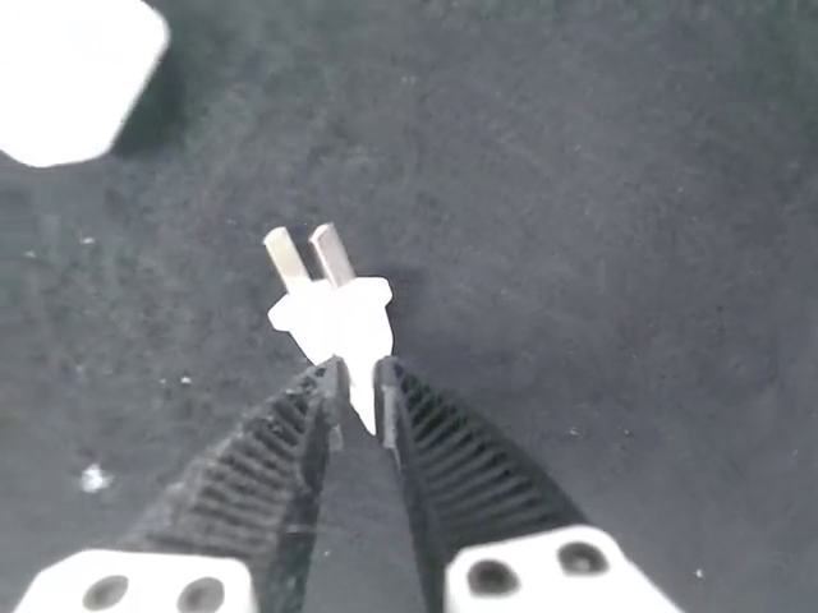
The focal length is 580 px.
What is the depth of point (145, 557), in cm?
7.5
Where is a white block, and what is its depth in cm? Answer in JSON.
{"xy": [70, 70], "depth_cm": 8.9}
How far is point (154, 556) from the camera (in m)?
0.075
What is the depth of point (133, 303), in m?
0.120
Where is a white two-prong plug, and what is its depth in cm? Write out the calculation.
Position in the image: (330, 313)
Edges: (302, 350), (382, 277)
Span in the image = √((382 - 302)² + (350 - 277)²) = 108 px
True span ≈ 2.3 cm
Distance = focal length · true span / span in the image = 580 · 2.3 / 108 = 12.4 cm
